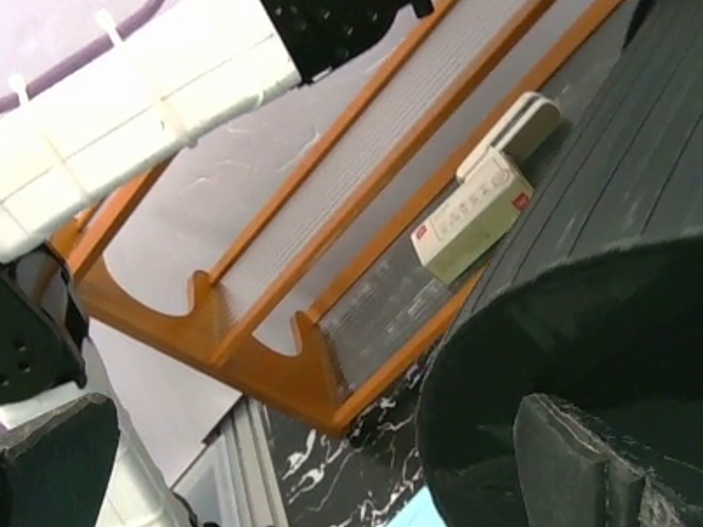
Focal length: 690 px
[request] Is the spot at pixel <27, 281> further back in the scene than the spot at pixel <416, 311>? Reply YES or NO.
[reply] NO
[request] quick check: the spot at pixel <218, 23> or the spot at pixel <206, 159> closer to cam?
[reply] the spot at pixel <218, 23>
[request] For the spot at pixel <229, 325> and the spot at pixel <131, 287>, whose distance to the camera is larger?
[reply] the spot at pixel <131, 287>
[request] From the camera, how far is the spot at pixel <412, 259>?
[reply] 698 mm
[request] How far is it from the spot at pixel <229, 325> over to the spot at pixel <416, 311>?
[reply] 174 mm
[request] The spot at pixel <27, 281> to the spot at pixel <206, 159>, how far?
[reply] 354 mm
[request] I need the actual distance from the spot at pixel <412, 259> to the spot at pixel <131, 287>, not the on-screen one.
[reply] 299 mm
